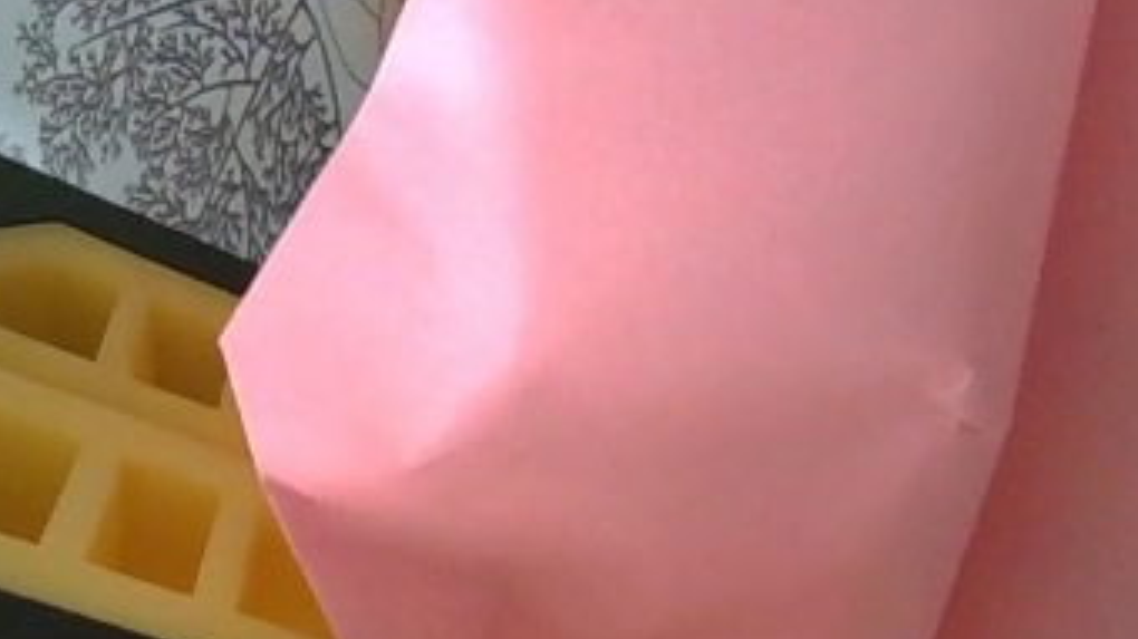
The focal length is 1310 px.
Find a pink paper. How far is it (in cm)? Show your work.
Location: (627, 336)
Edges: (411, 5), (1046, 227)
Apparent size = √((1046 - 411)² + (227 - 5)²) = 673 px
Actual size ≈ 4.3 cm
Depth = focal length · actual size / apparent size = 1310 · 4.3 / 673 = 8.4 cm
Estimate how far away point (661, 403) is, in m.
0.08
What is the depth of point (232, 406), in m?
0.10
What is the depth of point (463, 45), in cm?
7.6
